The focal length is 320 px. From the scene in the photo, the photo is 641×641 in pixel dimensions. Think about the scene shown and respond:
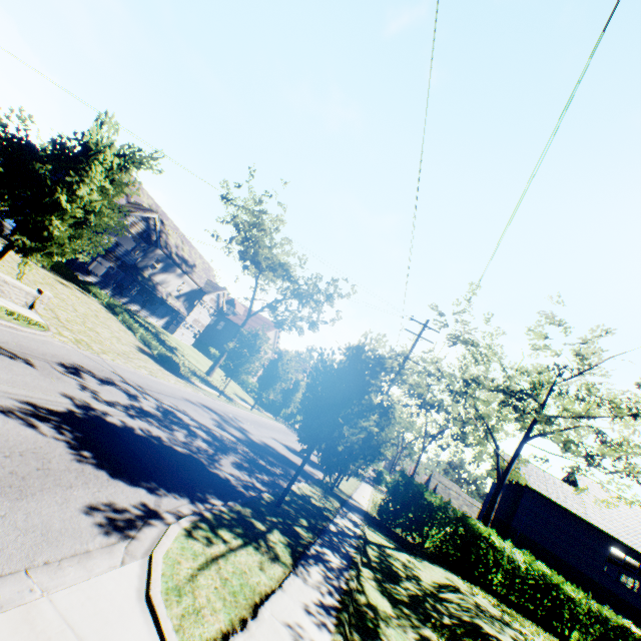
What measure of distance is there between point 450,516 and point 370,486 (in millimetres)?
19569

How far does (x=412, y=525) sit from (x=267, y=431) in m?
12.3

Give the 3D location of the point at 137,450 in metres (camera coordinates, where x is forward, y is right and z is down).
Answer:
(7.68, -4.38, 3.11)

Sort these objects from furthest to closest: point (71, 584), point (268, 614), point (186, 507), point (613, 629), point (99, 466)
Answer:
point (613, 629) → point (186, 507) → point (99, 466) → point (268, 614) → point (71, 584)

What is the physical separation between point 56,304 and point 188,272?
75.5ft

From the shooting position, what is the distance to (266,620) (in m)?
4.81

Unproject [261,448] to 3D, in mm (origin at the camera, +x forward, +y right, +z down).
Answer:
(17547, -3208, 6991)

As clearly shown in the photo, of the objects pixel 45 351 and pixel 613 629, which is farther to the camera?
pixel 613 629

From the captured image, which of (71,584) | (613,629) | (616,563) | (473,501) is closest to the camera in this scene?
(71,584)

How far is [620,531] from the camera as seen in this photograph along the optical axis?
81.1 ft

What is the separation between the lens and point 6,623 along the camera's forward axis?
2803 millimetres

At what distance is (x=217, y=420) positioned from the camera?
17000mm

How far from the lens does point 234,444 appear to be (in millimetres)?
14445

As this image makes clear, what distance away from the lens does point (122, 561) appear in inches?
167

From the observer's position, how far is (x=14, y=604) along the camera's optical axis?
9.78 ft

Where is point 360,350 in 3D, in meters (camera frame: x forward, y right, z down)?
(11.05, 1.36, 1.02)

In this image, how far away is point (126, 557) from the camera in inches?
171

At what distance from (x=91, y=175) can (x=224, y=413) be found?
14783 millimetres

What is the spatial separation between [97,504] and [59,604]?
1931mm

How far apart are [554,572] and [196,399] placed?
21181 mm

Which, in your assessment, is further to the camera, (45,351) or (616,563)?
(616,563)

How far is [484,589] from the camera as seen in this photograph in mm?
15688

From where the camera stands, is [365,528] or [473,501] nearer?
[365,528]
